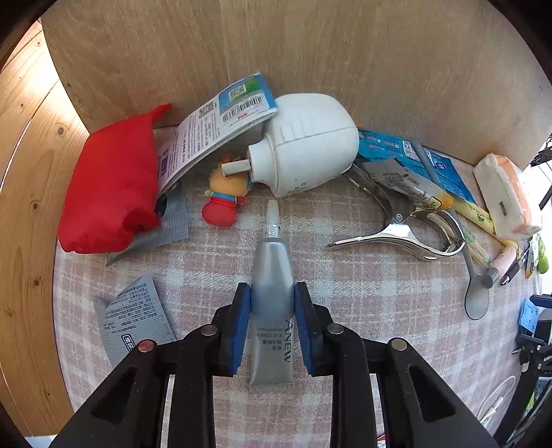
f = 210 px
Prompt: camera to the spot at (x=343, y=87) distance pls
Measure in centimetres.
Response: approx. 11.8 centimetres

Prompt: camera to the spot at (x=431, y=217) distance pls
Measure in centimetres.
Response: approx. 12.6 centimetres

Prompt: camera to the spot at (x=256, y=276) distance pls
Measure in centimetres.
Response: approx. 11.5 centimetres

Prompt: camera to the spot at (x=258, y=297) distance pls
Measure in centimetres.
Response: approx. 11.1 centimetres

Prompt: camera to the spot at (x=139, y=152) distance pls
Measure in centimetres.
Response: approx. 11.0 centimetres

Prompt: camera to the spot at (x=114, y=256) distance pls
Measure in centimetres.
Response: approx. 12.8 centimetres

